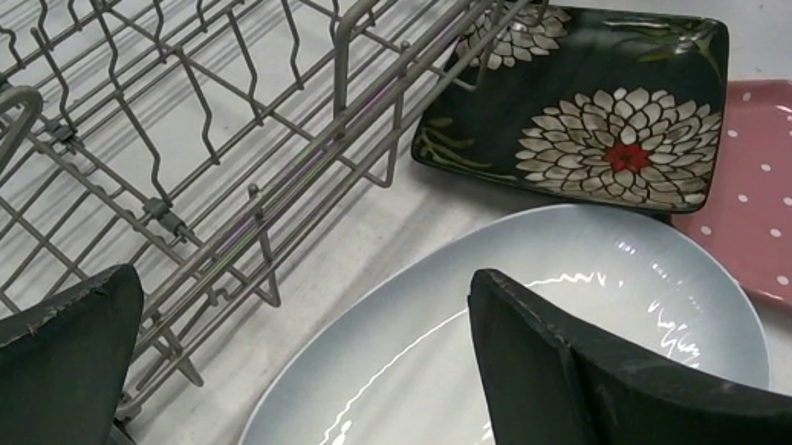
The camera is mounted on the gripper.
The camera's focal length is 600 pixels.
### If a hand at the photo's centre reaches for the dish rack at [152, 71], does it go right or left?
left

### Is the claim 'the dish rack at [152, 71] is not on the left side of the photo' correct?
no

